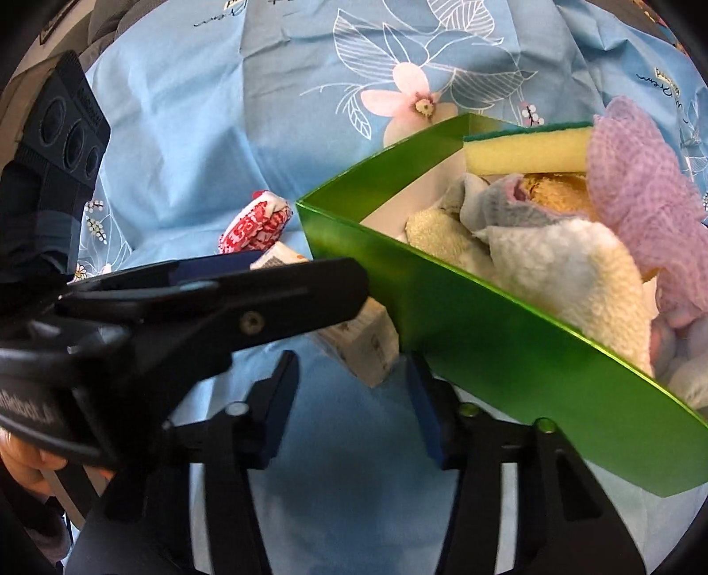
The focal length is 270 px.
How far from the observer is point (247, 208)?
20.7cm

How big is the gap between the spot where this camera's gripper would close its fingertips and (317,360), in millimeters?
28

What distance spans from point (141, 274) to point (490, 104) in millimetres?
288

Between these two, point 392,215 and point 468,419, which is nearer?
point 468,419

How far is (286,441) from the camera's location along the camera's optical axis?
11.7cm

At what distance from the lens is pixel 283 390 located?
3.59 inches

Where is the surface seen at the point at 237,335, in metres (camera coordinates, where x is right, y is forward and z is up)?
(-0.029, 0.062, -0.011)

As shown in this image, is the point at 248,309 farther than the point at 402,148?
No

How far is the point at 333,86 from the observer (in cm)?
17.9

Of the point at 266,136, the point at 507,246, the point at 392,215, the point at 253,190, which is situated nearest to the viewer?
the point at 507,246

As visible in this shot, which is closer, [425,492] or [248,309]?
[248,309]

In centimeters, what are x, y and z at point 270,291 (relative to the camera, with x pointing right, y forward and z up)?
(-2.3, 7.0, -0.1)

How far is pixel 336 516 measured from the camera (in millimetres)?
89

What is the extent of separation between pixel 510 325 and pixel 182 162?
0.31 meters

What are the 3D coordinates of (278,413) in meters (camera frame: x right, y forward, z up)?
(-0.026, 0.082, -0.042)

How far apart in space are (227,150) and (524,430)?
284mm

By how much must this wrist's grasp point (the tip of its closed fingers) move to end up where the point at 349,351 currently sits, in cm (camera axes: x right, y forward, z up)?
(-0.3, -3.2, 1.4)

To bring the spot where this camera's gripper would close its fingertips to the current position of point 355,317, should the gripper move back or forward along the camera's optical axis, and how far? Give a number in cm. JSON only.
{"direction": "back", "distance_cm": 3.1}

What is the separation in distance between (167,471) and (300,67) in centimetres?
26.8

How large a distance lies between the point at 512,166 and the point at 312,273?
138mm

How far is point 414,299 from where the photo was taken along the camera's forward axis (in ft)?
0.32

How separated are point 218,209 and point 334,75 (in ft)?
0.61

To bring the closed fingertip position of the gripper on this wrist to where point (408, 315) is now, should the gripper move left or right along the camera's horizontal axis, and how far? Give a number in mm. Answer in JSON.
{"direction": "right", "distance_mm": 21}

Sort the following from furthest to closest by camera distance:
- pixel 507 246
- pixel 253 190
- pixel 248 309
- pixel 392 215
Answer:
pixel 253 190 → pixel 392 215 → pixel 507 246 → pixel 248 309

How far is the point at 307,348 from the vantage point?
0.15 metres

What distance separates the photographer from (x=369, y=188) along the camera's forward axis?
0.14 metres

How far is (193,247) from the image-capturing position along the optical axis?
0.26 meters
